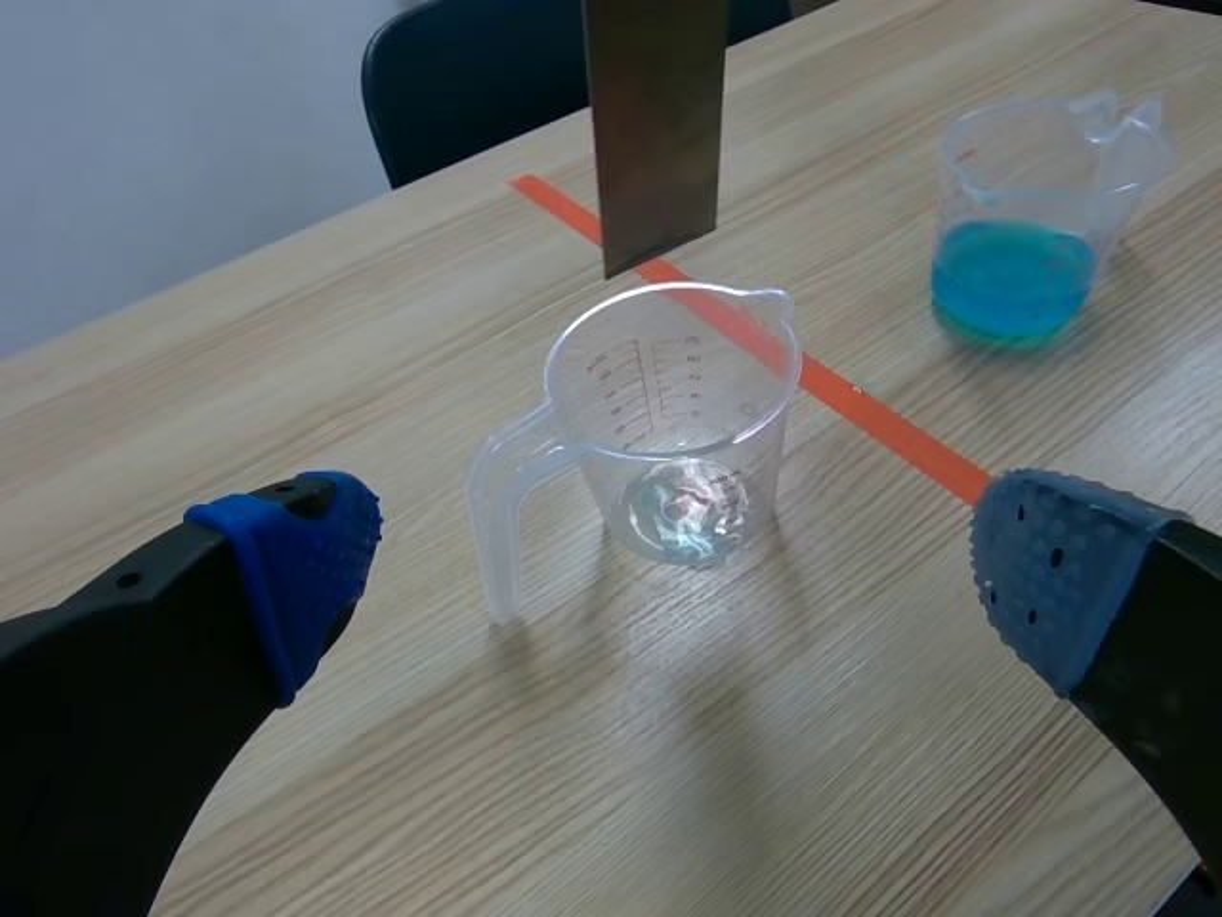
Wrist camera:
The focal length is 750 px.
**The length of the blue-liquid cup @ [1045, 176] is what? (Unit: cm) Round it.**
12 centimeters

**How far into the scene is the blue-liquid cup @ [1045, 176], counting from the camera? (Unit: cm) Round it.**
39 centimeters

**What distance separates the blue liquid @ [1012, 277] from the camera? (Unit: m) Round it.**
0.36 meters

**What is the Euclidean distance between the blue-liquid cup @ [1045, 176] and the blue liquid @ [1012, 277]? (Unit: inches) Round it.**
3 inches

